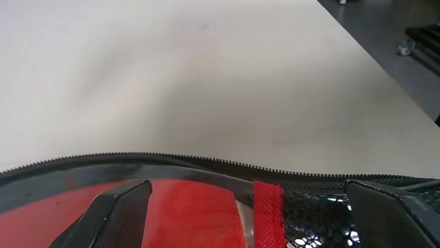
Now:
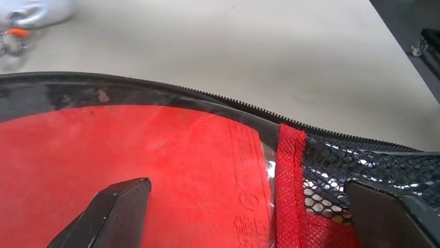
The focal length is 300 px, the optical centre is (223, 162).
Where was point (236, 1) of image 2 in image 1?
[205, 52]
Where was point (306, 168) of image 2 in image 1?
[288, 227]
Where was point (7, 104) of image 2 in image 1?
out of view
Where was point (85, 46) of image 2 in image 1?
[59, 129]
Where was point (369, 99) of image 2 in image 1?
[352, 126]
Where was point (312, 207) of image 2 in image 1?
out of view
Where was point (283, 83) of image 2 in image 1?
[259, 127]
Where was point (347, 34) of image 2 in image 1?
[319, 62]
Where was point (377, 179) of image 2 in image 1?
hidden
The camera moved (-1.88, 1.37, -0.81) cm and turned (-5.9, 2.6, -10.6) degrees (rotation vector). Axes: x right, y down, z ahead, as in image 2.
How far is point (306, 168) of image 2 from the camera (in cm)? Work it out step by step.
Same point in image 1: (288, 227)
Lens distortion: small
Without the rotation = (288, 227) rotated by (5.9, -2.6, 10.6) degrees = (263, 204)
Shift in x = 263 − 306 = -43 px
Pixels from centre = 263 − 223 = 40 px
Depth = (focal length × move right − pixels from centre × move ahead) ÷ shift = (300 × (-1.88) − 40 × (-0.81)) ÷ (-43) = (-564 − (-32.4)) ÷ (-43) = -531.6 ÷ (-43) = 12.4 cm
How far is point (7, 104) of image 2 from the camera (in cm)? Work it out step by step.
Same point in image 1: out of view, so can't triangulate
Depth by eye ≈ 13.5 cm
